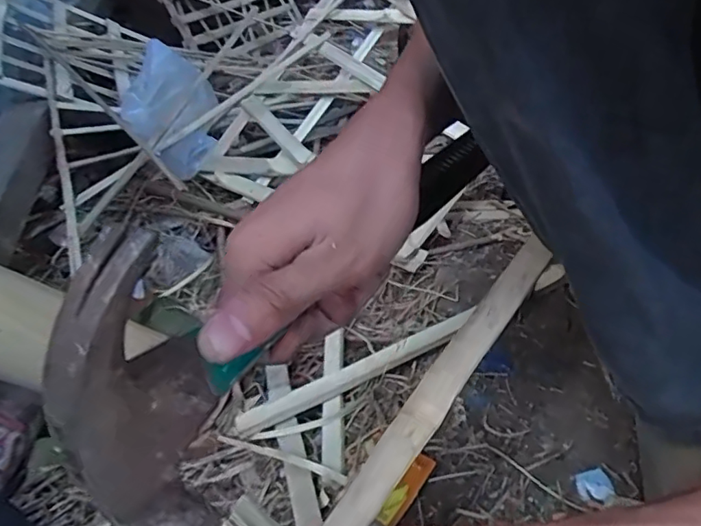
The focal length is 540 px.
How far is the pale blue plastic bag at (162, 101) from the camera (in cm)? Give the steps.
Edge pixels: (128, 85), (216, 143)
True size ≈ 16.7 cm
Size in pixels = √((216 − 128)² + (143 − 85)²) = 105 px
Distance = focal length × true size ÷ size in pixels = 540 × 16.7 ÷ 105 = 85.9 cm
